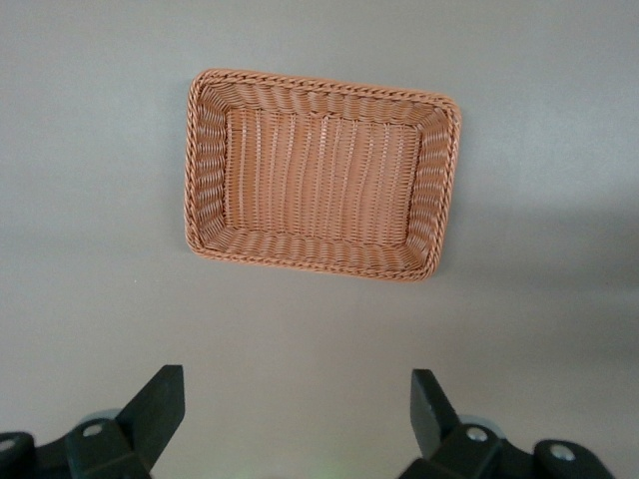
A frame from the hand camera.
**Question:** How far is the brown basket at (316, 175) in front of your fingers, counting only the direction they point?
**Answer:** Projected onto the approach axis, the distance from the fingertips to the brown basket comes to 40.4 centimetres.

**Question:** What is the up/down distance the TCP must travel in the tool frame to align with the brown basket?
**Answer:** Measured in the wrist cam image, the brown basket's vertical distance from the end effector's aim line is 12.6 centimetres up.

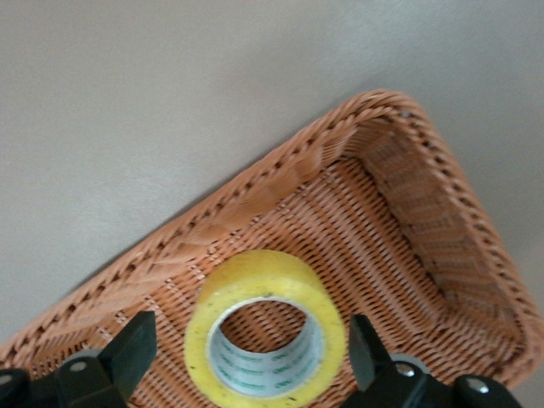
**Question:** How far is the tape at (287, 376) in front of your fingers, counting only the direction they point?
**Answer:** Projected onto the approach axis, the distance from the fingertips to the tape comes to 8.2 centimetres.

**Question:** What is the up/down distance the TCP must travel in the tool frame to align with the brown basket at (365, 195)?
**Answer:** Measured in the wrist cam image, the brown basket's vertical distance from the end effector's aim line is 6.2 centimetres up.

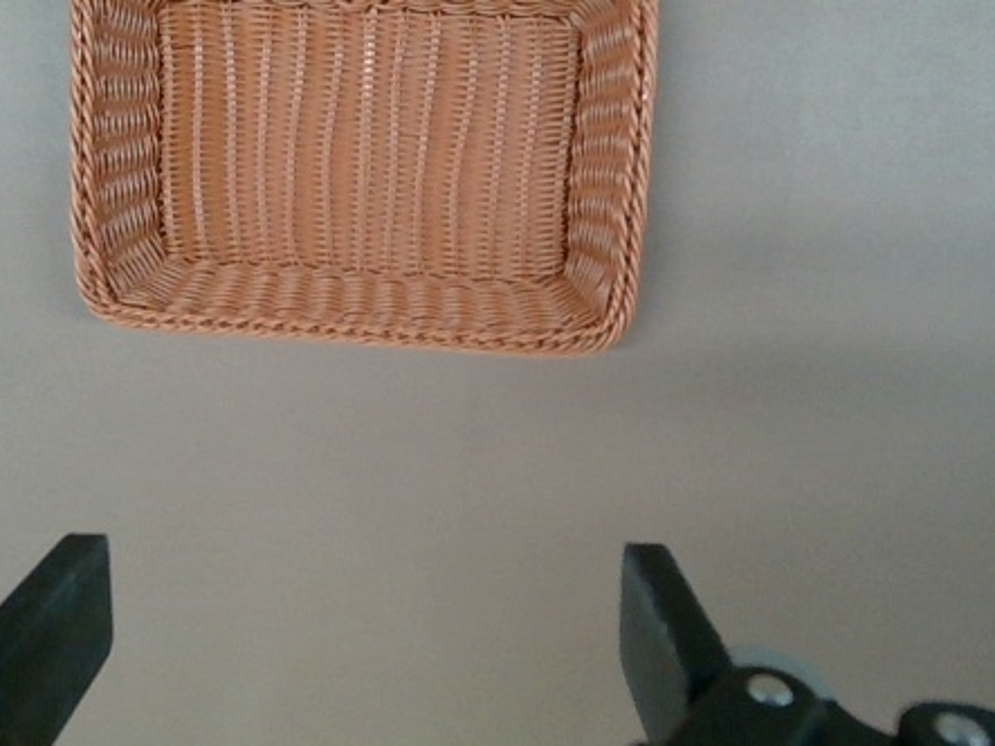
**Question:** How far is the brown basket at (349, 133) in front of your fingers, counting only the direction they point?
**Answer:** Projected onto the approach axis, the distance from the fingertips to the brown basket comes to 42.3 centimetres.

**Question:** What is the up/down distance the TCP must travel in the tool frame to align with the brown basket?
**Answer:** Measured in the wrist cam image, the brown basket's vertical distance from the end effector's aim line is 11.0 centimetres up.

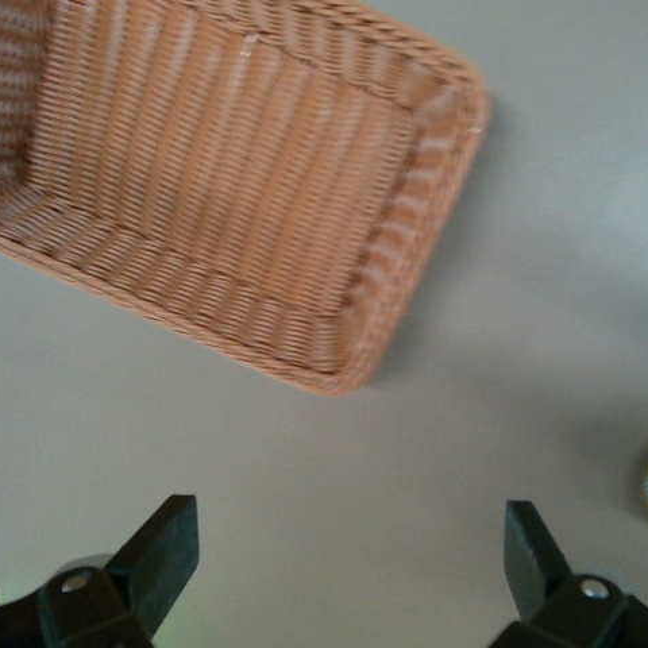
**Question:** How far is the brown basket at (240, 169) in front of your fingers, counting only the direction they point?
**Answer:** Projected onto the approach axis, the distance from the fingertips to the brown basket comes to 24.7 centimetres.

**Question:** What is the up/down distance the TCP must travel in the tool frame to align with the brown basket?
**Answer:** Measured in the wrist cam image, the brown basket's vertical distance from the end effector's aim line is 16.3 centimetres up.

